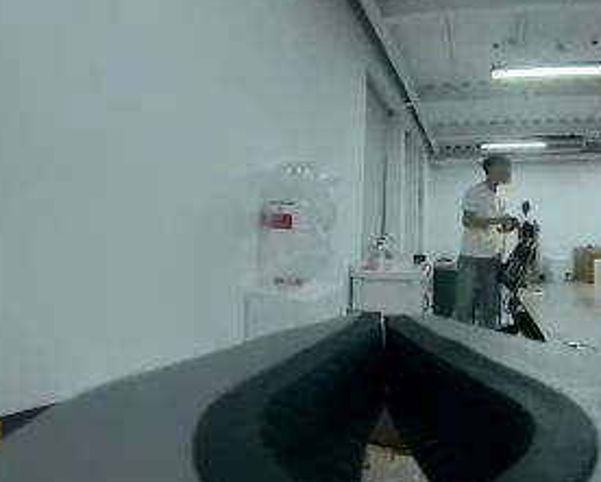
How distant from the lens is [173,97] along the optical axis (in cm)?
97.6

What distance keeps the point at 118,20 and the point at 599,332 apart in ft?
14.091

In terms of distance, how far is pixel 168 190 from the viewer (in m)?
1.029

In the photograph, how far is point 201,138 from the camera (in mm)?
1108

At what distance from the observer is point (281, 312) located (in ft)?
4.299

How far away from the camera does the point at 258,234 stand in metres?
1.449

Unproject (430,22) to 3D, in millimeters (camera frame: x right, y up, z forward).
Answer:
(1111, 1953, 2373)

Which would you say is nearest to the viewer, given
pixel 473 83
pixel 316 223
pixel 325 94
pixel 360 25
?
pixel 316 223

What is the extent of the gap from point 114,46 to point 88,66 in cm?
9.9

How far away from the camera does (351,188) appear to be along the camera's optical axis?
2415 millimetres

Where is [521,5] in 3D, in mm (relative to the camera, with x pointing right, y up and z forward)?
(1566, 1681, 1626)

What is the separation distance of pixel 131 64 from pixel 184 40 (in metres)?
0.225

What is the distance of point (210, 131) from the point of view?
1140 millimetres

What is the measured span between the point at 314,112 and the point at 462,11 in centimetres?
148.7

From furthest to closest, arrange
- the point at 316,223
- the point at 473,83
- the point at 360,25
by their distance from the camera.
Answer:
the point at 473,83 → the point at 360,25 → the point at 316,223

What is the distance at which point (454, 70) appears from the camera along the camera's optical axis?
3216mm

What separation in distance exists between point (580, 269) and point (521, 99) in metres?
2.983

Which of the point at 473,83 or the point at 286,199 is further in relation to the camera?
the point at 473,83

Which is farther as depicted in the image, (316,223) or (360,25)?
(360,25)

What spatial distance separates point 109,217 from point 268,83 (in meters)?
0.909

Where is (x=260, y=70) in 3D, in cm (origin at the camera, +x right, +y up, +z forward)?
(-20.2, 72.2, 132.7)

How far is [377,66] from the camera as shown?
9.706ft
